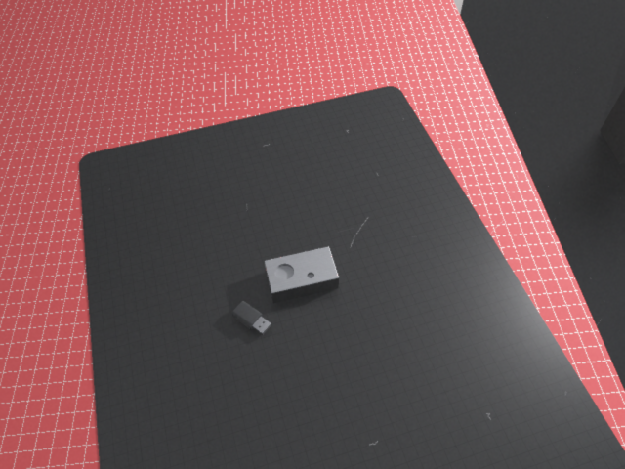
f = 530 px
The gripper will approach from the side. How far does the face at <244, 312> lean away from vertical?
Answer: around 89 degrees
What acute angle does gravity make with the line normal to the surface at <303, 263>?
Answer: around 0 degrees
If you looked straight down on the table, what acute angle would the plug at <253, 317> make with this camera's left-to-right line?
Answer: around 38 degrees
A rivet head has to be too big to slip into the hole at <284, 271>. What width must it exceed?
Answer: around 0.018 m
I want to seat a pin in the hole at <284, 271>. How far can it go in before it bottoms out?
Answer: around 0.004 m
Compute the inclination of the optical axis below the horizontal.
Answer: around 55 degrees
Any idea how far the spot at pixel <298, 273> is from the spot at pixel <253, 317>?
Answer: around 0.057 m
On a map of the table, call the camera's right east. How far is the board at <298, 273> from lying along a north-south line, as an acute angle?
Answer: around 78 degrees
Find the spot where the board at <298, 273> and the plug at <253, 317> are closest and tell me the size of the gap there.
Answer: around 0.017 m
